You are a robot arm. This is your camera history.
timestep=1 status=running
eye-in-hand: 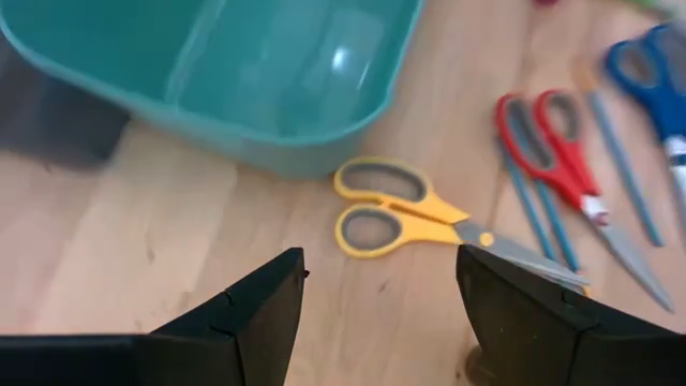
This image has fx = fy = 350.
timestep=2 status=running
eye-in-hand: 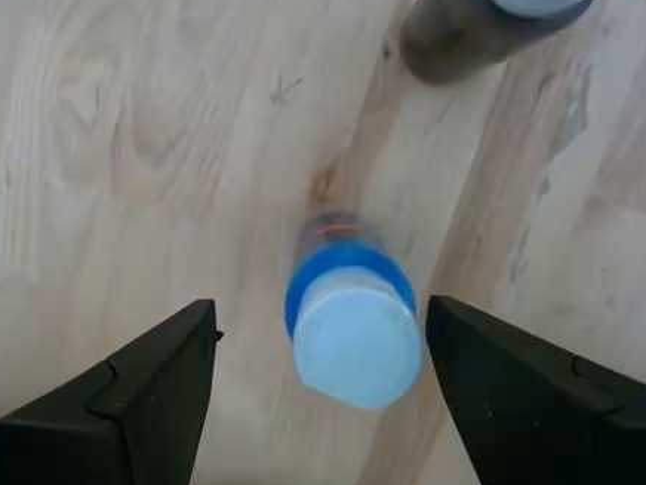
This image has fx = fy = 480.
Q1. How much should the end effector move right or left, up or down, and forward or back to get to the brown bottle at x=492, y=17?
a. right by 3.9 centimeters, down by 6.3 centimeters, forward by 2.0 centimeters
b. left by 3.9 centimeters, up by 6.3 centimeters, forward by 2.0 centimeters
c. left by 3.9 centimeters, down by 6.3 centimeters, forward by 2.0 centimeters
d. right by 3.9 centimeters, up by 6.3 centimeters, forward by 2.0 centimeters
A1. d

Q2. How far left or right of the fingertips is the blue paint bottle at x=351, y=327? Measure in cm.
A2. right by 0.5 centimeters

